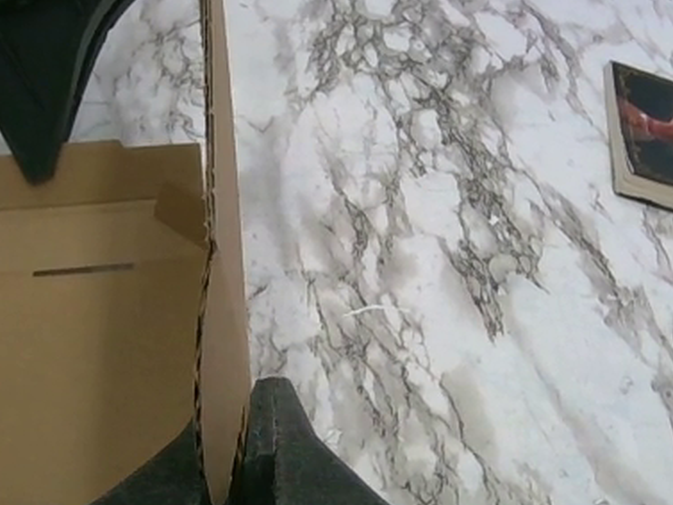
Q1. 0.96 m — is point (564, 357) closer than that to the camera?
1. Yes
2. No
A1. 1

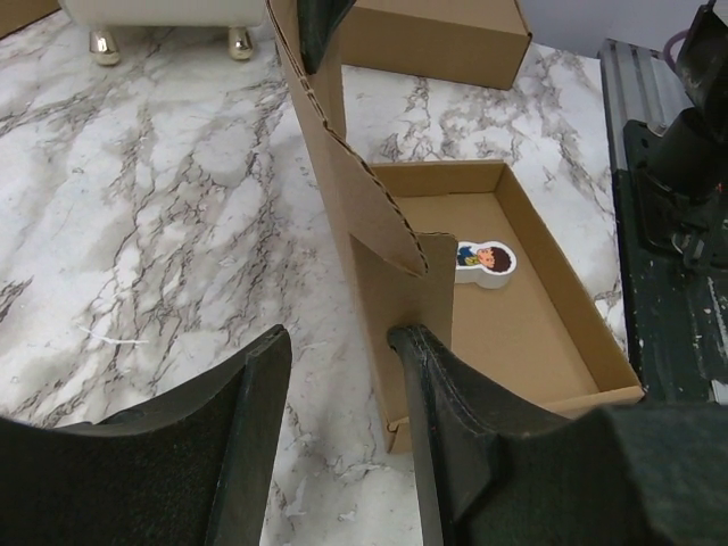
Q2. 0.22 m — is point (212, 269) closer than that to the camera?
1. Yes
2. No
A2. 2

